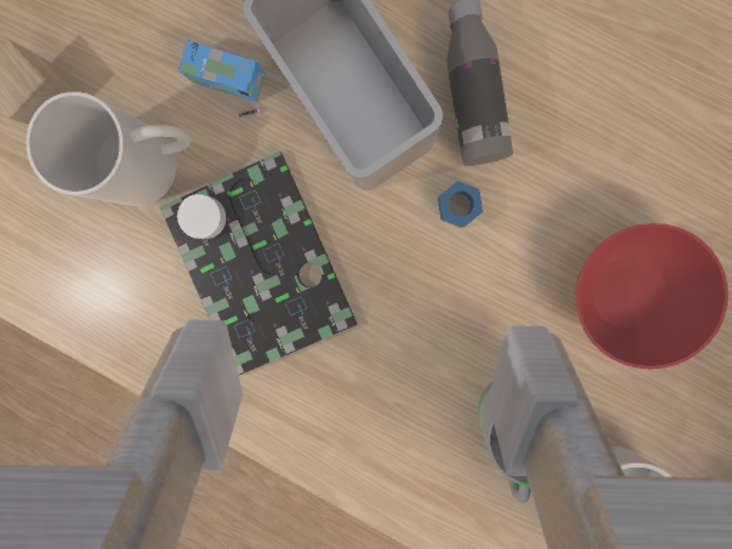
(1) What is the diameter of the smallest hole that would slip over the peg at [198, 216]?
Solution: Roughly 4.3 cm
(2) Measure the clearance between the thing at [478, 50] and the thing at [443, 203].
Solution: Roughly 1.6 cm
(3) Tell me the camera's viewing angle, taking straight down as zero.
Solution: Roughly 5 degrees
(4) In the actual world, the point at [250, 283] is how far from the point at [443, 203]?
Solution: Roughly 20.9 cm
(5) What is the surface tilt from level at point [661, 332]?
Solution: Roughly 45 degrees
